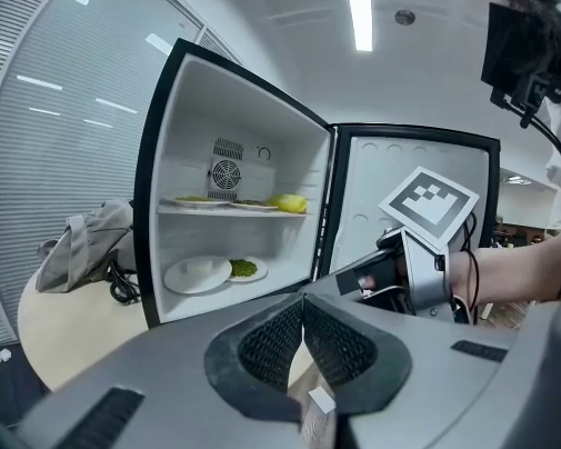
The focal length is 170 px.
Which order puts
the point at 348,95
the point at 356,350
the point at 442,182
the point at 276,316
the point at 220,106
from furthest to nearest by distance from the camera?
the point at 348,95, the point at 220,106, the point at 442,182, the point at 276,316, the point at 356,350

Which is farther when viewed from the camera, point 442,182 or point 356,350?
point 442,182

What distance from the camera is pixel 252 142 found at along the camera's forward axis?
49.4 cm

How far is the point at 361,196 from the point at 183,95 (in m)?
0.451

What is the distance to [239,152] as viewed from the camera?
1.576 ft

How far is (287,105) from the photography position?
0.300 meters

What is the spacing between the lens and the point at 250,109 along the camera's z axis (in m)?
0.323

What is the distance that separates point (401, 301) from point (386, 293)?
1.8 centimetres

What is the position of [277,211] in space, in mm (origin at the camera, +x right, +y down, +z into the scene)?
(-9, -34, 446)

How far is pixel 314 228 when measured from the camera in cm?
45.7

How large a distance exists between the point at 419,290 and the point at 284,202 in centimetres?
39.9

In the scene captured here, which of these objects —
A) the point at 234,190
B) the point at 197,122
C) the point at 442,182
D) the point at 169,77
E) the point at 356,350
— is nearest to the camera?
the point at 356,350

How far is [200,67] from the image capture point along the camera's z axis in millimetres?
189

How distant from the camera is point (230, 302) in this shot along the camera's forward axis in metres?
0.323

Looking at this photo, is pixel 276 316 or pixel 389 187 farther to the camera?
pixel 389 187

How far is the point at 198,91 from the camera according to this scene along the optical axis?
0.827 ft

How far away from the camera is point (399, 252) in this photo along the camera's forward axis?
0.395 feet

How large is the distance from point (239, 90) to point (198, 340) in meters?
0.354

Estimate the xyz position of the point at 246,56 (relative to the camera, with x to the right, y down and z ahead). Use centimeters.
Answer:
(-48.1, -201.5, 146.9)

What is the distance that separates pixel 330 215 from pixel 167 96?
1.334 ft

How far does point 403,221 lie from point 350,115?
9.043ft

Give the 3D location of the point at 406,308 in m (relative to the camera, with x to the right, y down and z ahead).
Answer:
(0.104, 0.075, 0.114)
